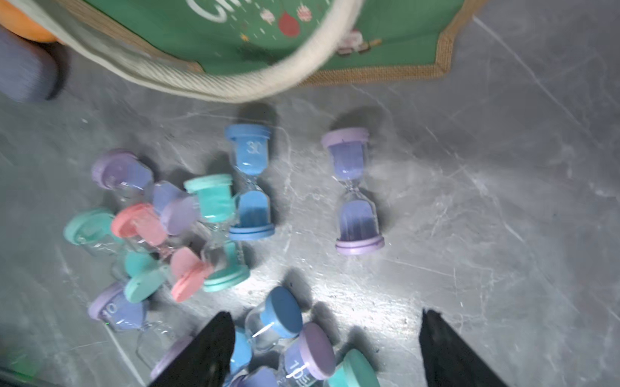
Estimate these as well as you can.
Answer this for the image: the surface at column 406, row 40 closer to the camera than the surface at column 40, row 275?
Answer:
yes
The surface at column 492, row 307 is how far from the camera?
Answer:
23.1 centimeters
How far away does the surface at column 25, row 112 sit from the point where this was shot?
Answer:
33.2 centimeters
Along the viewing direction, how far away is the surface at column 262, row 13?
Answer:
14.9 centimeters
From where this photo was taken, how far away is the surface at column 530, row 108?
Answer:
21.8 centimeters
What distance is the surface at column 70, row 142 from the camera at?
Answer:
31.9 centimeters
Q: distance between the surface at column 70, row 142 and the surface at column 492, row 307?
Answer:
49.8 centimeters
